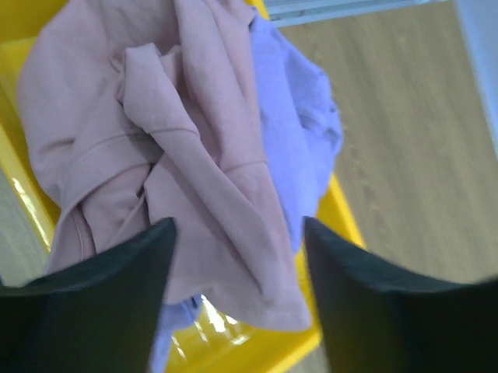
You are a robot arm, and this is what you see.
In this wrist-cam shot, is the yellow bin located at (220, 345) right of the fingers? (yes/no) No
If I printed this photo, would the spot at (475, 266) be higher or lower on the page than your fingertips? Lower
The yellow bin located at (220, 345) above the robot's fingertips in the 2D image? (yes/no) No
